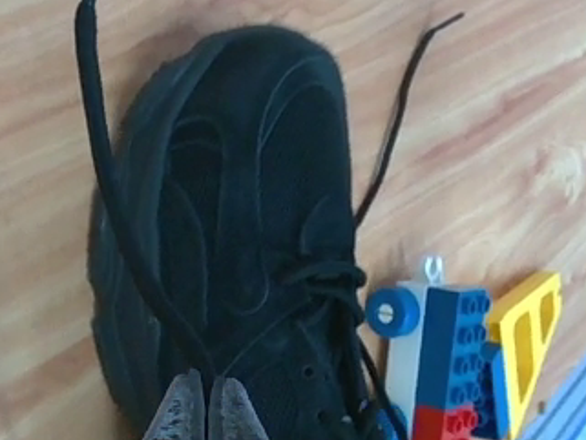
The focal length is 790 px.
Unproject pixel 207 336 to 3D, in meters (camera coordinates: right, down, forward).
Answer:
(-0.029, 0.039, 0.259)

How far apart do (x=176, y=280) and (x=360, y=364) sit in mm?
71

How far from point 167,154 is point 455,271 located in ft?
0.917

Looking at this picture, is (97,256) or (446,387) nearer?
(97,256)

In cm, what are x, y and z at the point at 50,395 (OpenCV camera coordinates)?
(-8.9, 6.4, 27.7)

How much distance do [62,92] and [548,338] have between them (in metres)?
0.429

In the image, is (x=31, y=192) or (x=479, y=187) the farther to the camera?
(x=479, y=187)

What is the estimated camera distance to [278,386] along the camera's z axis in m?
0.256

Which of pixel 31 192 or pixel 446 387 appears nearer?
pixel 31 192

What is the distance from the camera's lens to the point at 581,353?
701 millimetres

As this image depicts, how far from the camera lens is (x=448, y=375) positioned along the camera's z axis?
0.415 m

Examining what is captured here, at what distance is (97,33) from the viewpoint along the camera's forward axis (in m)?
0.280

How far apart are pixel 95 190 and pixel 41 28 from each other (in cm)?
5.9

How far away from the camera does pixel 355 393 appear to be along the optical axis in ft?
0.881

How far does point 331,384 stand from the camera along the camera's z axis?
10.33 inches

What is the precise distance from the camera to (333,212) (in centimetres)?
27.9

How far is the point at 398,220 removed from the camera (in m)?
0.449
